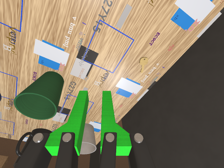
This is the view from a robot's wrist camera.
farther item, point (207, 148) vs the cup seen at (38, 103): point (207, 148)
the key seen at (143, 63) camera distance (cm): 27.4
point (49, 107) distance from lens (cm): 25.1
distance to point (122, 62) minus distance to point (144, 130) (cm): -35.9
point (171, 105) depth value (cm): 54.3
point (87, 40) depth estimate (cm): 23.5
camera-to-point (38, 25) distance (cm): 20.9
